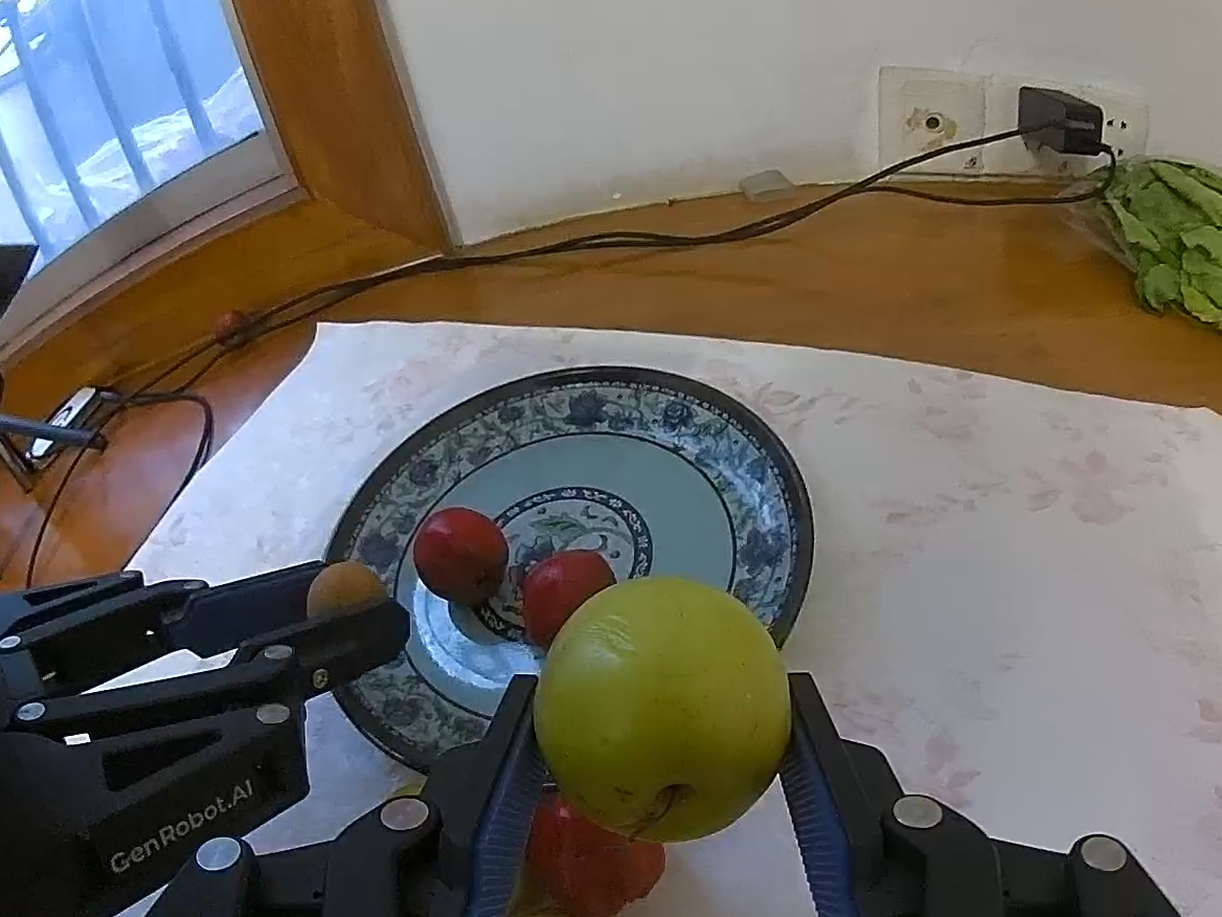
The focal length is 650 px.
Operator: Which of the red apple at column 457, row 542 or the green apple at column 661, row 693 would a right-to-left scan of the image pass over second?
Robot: the red apple
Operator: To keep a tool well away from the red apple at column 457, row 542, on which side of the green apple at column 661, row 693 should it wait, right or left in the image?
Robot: right
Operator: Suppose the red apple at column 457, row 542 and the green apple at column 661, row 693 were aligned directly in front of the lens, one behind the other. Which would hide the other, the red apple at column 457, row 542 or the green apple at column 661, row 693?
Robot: the green apple
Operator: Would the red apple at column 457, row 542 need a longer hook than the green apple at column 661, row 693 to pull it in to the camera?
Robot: yes
